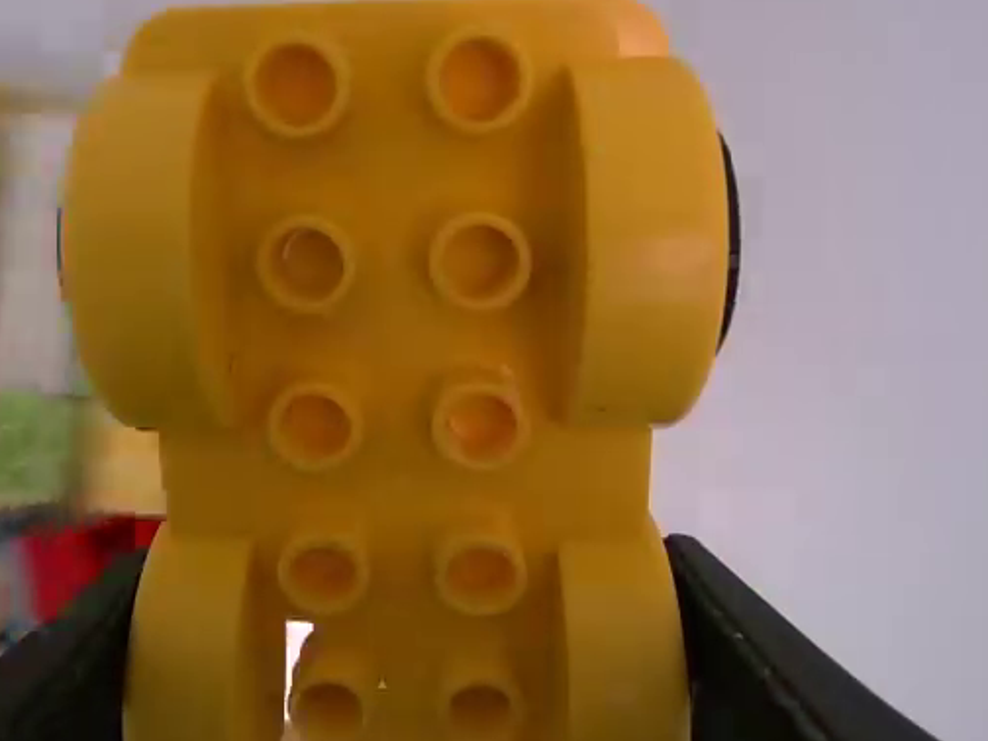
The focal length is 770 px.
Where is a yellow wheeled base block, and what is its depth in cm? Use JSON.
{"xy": [396, 363], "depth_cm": 7.7}
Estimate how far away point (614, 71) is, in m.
0.07
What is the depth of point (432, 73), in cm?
7.0
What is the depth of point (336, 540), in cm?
7.8
